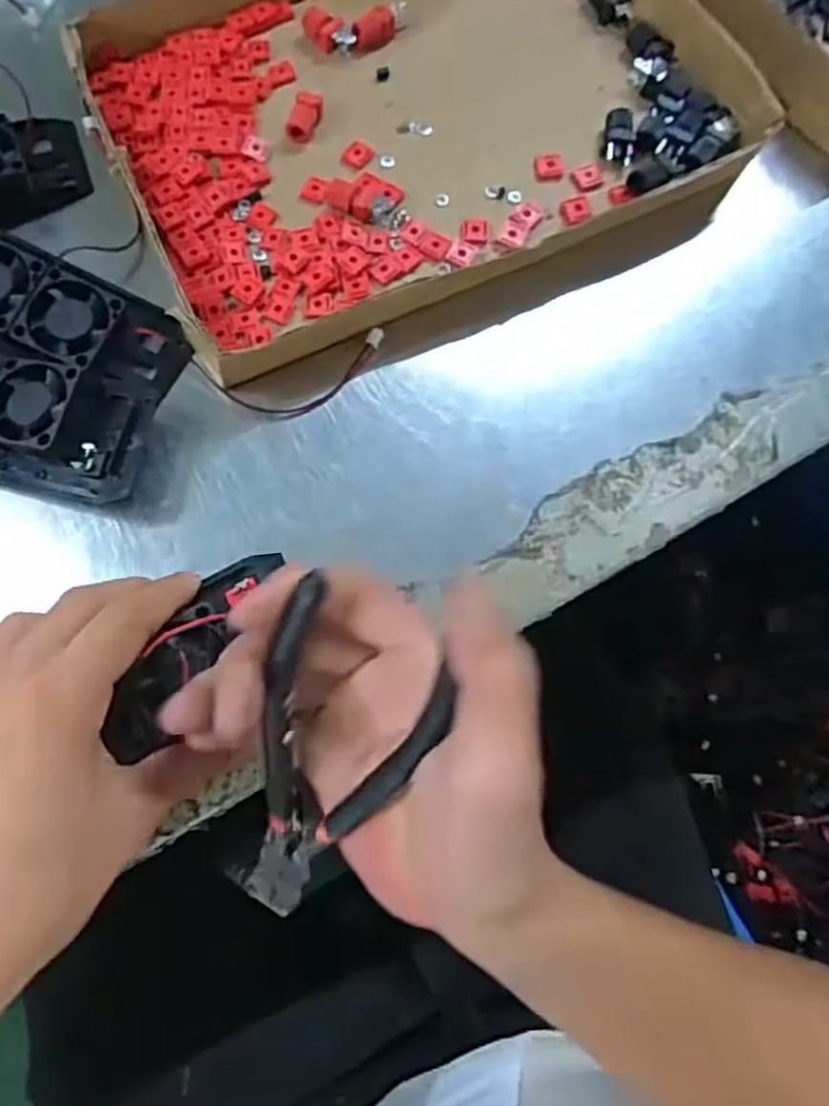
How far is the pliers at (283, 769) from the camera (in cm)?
24.6
